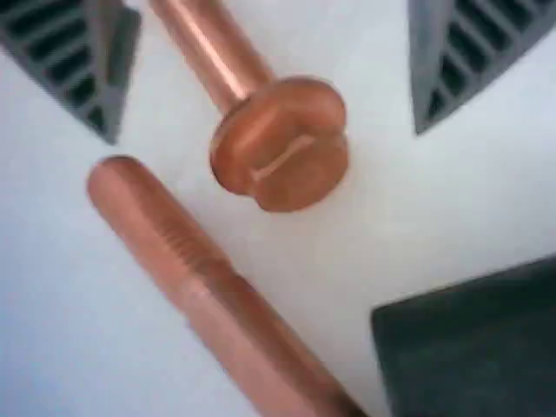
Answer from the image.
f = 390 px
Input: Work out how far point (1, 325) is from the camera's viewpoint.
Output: Its depth is about 0.156 m.
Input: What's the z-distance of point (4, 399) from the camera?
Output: I'd estimate 0.158 m.
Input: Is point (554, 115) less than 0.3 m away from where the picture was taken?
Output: Yes.
